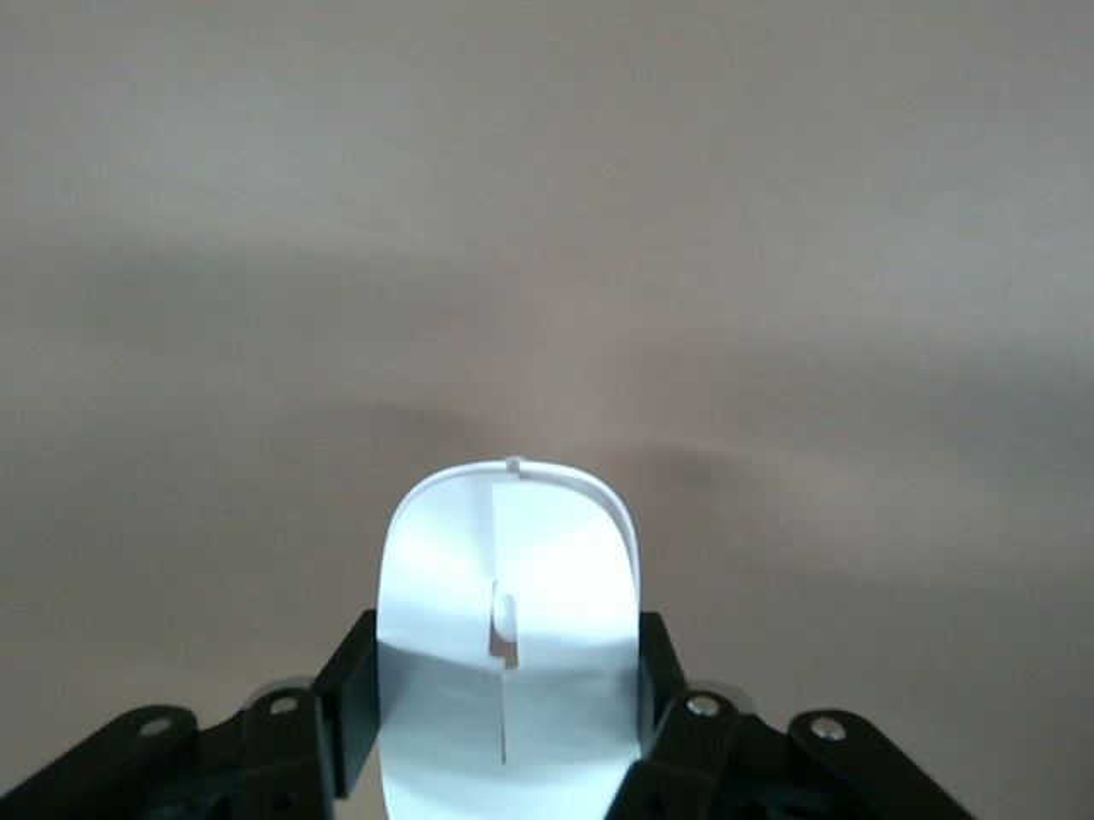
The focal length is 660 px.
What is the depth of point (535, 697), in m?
0.13
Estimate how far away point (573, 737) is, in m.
0.13
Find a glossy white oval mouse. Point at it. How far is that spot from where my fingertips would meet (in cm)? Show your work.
Where the fingertips would meet: at (510, 667), depth ≈ 16.4 cm
Glossy white oval mouse: at (506, 619), depth ≈ 13.0 cm
Ahead = object depth - fingertip depth = 13.0 - 16.4 = -3.4 cm
Right of the fingertips ≈ 0.1 cm
Down from the fingertips ≈ -2.3 cm
Distance = sqrt(ahead^2 + right^2 + down^2) = sqrt((-3.4)^2 + 0.1^2 + (-2.3)^2) = 4.1 cm
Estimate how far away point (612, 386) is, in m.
0.20
